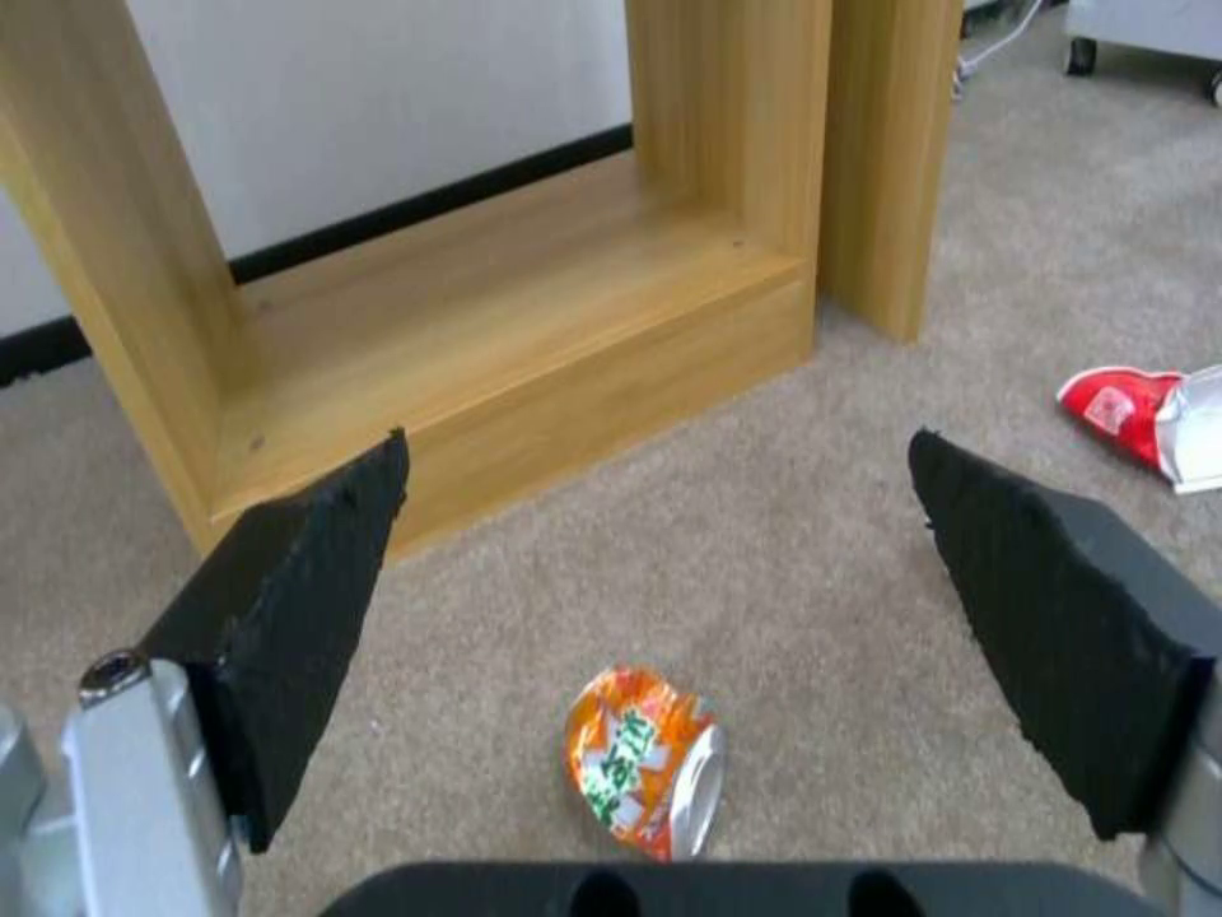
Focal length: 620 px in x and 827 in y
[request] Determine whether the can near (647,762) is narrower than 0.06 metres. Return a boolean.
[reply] False
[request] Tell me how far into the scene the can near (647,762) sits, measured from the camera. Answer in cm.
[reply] 36.2 centimetres
